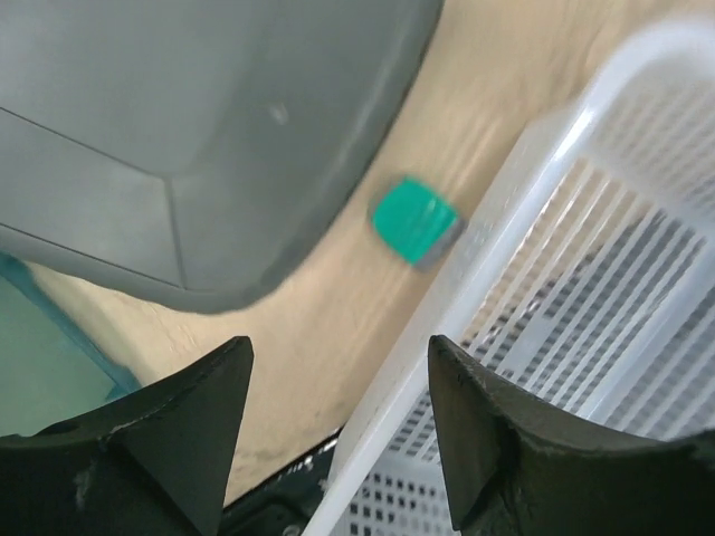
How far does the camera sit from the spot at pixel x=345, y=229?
~277 mm
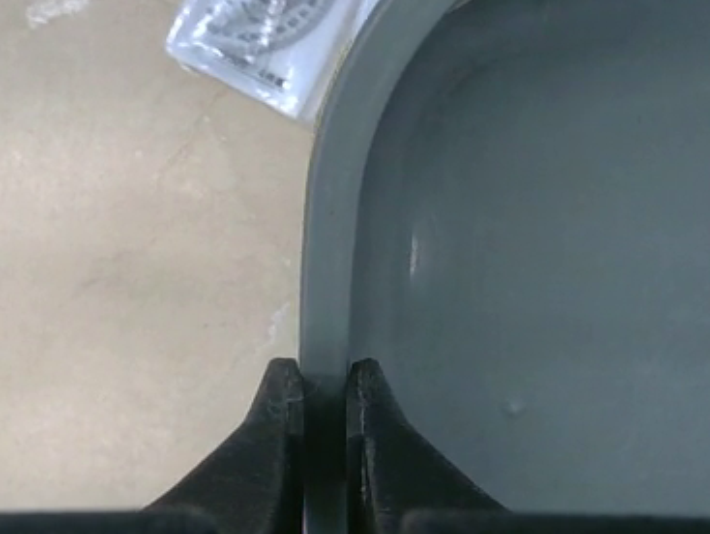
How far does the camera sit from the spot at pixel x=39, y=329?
~390 mm
